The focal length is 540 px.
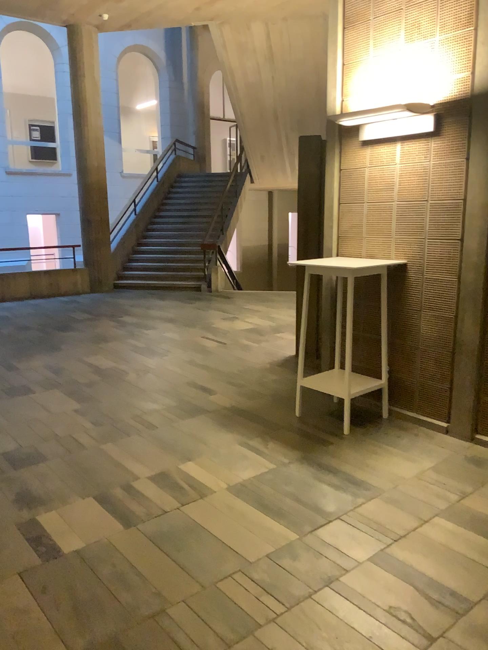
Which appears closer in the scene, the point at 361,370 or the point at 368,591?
the point at 368,591

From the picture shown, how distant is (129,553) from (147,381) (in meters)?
2.55

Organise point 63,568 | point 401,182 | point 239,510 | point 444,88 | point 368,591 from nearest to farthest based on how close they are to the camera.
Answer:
point 368,591, point 63,568, point 239,510, point 444,88, point 401,182

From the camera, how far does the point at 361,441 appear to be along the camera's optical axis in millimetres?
3615

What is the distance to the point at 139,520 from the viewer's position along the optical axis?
2.70 meters

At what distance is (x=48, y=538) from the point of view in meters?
2.56

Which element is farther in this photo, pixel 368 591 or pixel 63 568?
pixel 63 568

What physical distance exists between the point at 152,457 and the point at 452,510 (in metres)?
1.77

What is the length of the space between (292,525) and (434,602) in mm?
739

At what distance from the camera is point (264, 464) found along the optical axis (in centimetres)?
331

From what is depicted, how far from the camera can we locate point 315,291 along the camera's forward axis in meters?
4.48

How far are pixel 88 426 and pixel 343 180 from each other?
266 centimetres

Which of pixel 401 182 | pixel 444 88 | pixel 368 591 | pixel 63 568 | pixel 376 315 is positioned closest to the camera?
pixel 368 591

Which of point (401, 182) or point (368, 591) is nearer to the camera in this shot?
point (368, 591)

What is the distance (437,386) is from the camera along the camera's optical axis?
12.4 ft

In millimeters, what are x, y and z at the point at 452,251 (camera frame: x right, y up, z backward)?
(1377, 437, -3549)

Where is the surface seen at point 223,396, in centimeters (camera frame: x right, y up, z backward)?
(-16, -66, -453)

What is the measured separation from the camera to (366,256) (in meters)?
4.11

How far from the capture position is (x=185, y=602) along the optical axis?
213 cm

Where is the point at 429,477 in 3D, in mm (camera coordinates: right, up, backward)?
(1075, -920, -3109)

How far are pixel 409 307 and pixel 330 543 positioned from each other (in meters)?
1.94

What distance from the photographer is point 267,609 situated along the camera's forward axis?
209 centimetres

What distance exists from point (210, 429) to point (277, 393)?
91cm
